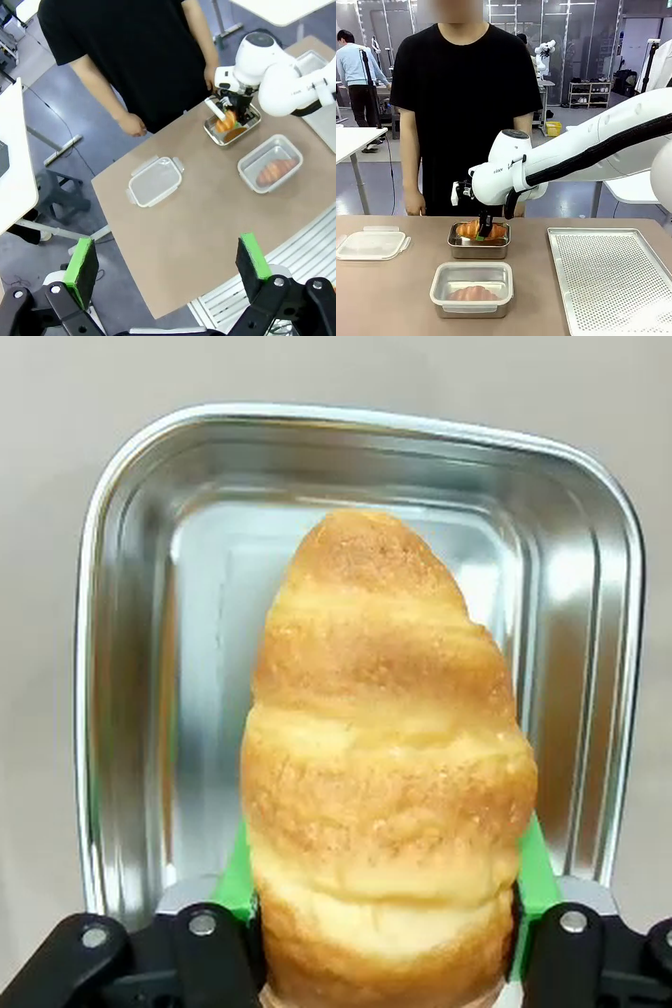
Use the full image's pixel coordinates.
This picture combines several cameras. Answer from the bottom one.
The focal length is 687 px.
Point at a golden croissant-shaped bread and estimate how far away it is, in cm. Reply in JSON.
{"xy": [383, 777], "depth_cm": 9.9}
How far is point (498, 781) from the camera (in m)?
0.106
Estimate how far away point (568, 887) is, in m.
0.116
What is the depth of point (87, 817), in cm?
13.4
